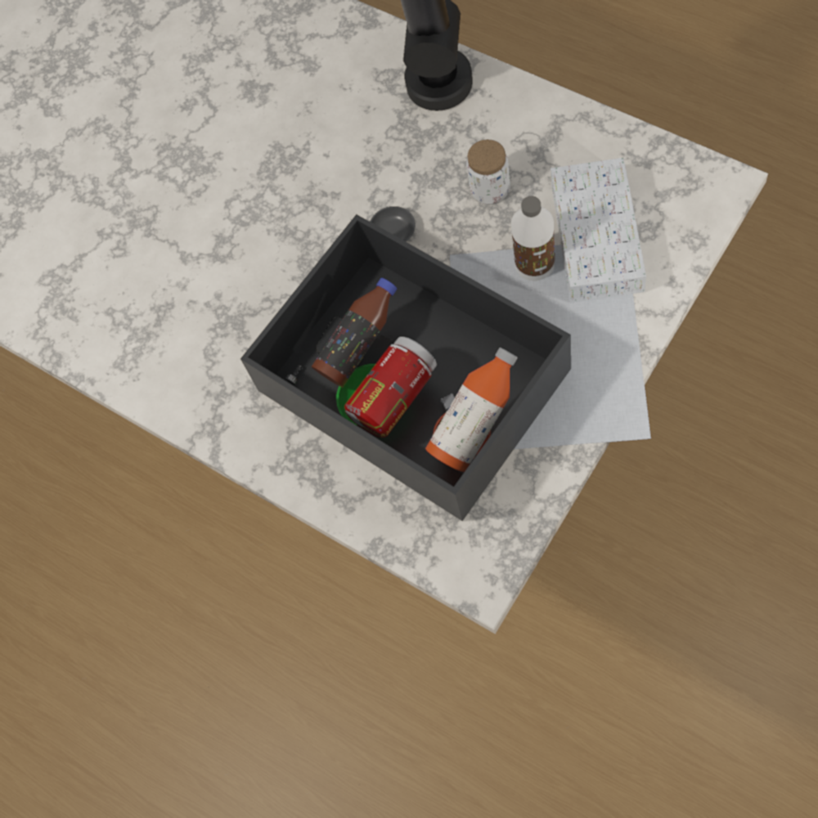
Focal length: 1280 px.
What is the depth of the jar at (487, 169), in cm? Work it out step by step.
Actual size ~ 10.7 cm
Opposite edges: (484, 139), (491, 202)
Apparent size = sqrt((491 - 484)**2 + (202 - 139)**2) = 63 px
Distance = focal length * actual size / apparent size = 1280 * 10.7 / 63 = 217.4 cm
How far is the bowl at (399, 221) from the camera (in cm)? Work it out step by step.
Actual size ~ 6.8 cm
Opposite edges: (379, 210), (414, 230)
Apparent size = sqrt((414 - 379)**2 + (230 - 210)**2) = 40 px
Distance = focal length * actual size / apparent size = 1280 * 6.8 / 40 = 217.6 cm
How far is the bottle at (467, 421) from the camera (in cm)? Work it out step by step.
Actual size ~ 18.6 cm
Opposite edges: (444, 462), (508, 352)
Apparent size = sqrt((508 - 444)**2 + (462 - 352)**2) = 127 px
Distance = focal length * actual size / apparent size = 1280 * 18.6 / 127 = 187.5 cm
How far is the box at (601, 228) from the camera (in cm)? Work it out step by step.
Actual size ~ 12.2 cm
Opposite edges: (559, 236), (636, 223)
Apparent size = sqrt((636 - 559)**2 + (236 - 223)**2) = 78 px
Distance = focal length * actual size / apparent size = 1280 * 12.2 / 78 = 200.2 cm
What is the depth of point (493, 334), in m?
2.03
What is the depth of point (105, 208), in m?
2.23
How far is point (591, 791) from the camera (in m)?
2.62
